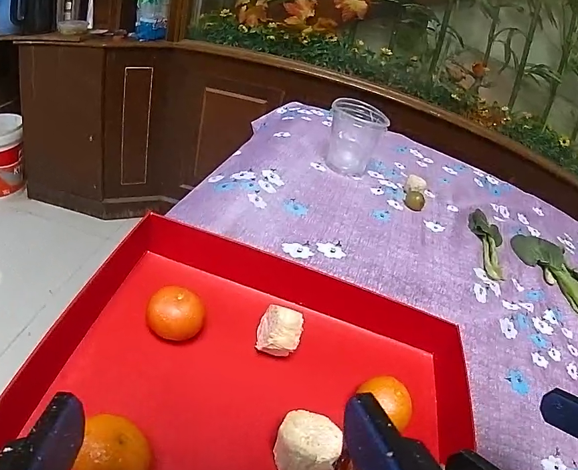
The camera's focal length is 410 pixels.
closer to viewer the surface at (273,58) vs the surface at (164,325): surface at (164,325)
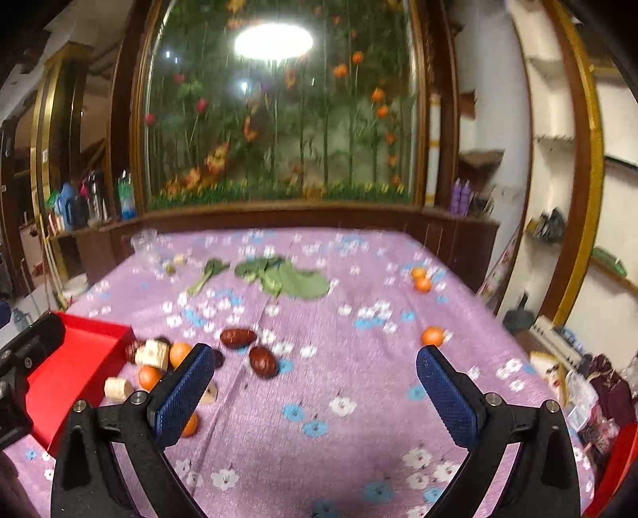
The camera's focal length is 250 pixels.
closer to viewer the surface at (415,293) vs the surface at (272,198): surface at (415,293)
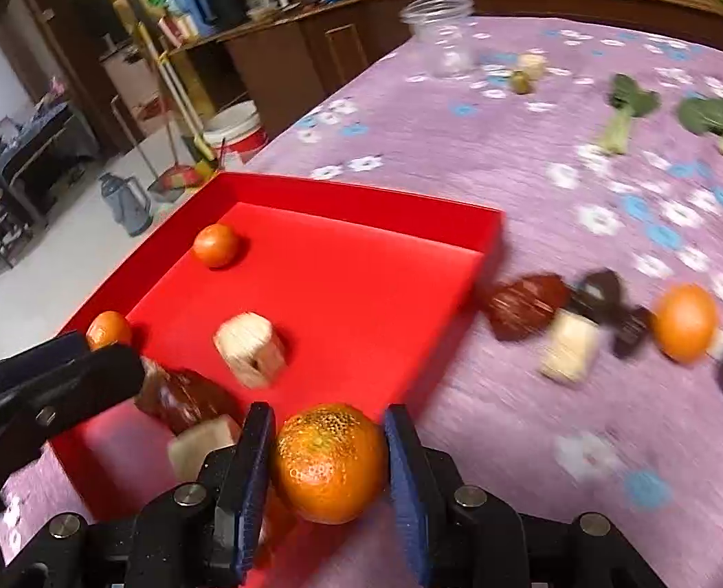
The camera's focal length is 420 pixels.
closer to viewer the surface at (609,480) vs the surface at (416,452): surface at (416,452)
